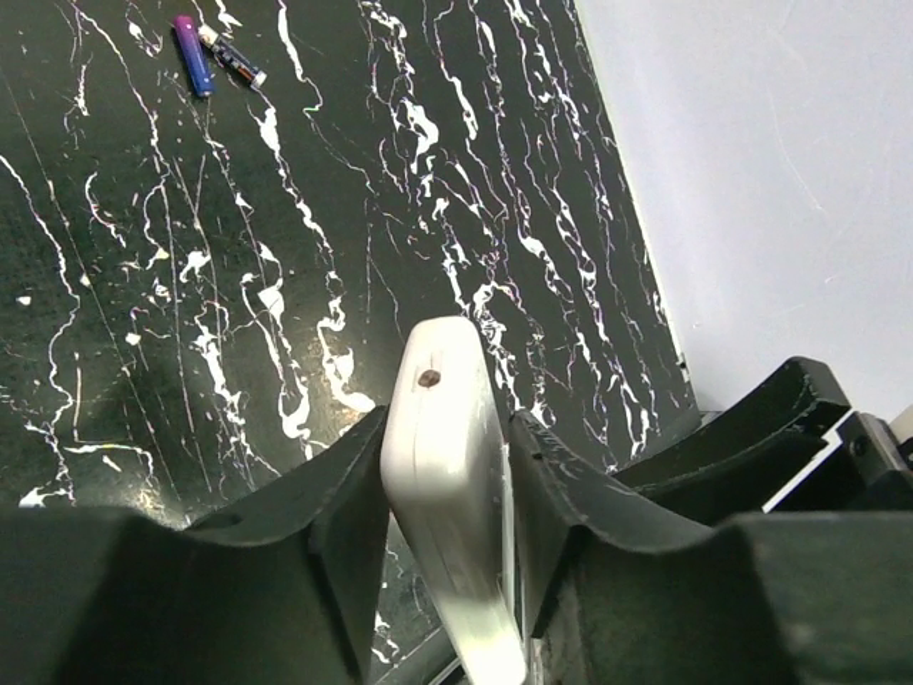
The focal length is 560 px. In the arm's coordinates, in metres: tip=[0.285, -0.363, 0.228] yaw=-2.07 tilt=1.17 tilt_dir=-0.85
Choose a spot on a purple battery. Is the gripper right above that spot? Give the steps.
Purple battery: at (201, 77)
Where the gripper would land: (451, 419)
Offset right in the image ≈ -0.029 m
Offset up in the image ≈ 0.202 m
Image right, in the arm's axes = (cos(yaw), sin(yaw)) = (cos(-2.07), sin(-2.07)) = (-0.479, -0.878)
Image up, in the arm's axes = (-sin(yaw), cos(yaw)) = (0.878, -0.479)
Move = offset right × image right + offset up × image up = -0.029 × (-0.479, -0.878) + 0.202 × (0.878, -0.479) = (0.191, -0.071) m
Target = tip + move = (0.285, -0.363) + (0.191, -0.071) = (0.476, -0.434) m
Distance to move = √(0.191² + (-0.071)²) = 0.204 m
Lined up (within 0.02 m)? 0.204 ≥ 0.02, so no
